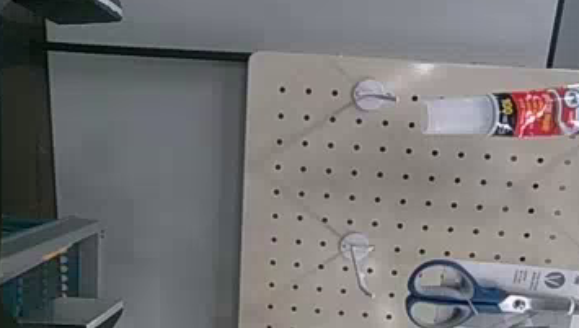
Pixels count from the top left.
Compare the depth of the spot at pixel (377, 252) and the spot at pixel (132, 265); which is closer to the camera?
the spot at pixel (377, 252)

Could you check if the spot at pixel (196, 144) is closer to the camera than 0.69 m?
yep

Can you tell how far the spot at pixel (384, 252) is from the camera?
0.409 m

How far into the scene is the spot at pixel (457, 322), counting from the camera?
0.326 m

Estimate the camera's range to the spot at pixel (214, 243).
0.463 m

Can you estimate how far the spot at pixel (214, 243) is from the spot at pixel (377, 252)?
0.207 m

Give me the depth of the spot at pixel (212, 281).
0.473 m

